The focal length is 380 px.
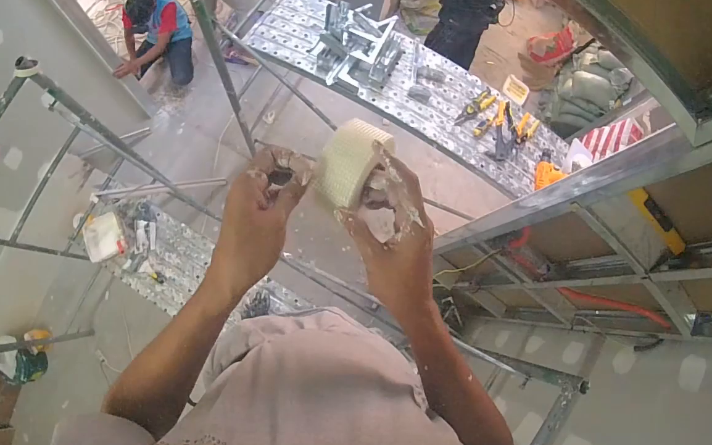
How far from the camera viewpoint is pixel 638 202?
2.009ft

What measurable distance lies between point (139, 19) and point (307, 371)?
88.05 inches

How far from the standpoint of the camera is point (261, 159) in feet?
1.167

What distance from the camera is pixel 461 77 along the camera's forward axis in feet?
4.498

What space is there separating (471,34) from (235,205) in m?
2.058

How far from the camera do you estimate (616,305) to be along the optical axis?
104.5cm

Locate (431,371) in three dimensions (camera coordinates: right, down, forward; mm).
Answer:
(90, 165, 400)

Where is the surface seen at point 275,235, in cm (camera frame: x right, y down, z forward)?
(-7.4, 1.2, 34.4)

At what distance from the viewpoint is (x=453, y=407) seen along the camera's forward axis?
40.1cm

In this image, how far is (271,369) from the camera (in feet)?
1.236

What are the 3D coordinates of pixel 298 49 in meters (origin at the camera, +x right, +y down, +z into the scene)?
(-0.194, -0.650, 1.305)

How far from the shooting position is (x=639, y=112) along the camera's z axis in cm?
169.1

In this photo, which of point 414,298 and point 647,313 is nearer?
point 414,298

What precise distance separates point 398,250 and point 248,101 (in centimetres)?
220.2

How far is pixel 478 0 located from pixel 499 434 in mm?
1923

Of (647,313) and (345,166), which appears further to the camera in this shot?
(647,313)

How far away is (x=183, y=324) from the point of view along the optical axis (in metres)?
0.334

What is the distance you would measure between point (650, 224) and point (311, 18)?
1.317 meters

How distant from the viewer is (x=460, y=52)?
2.054m

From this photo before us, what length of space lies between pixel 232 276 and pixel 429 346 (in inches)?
8.55
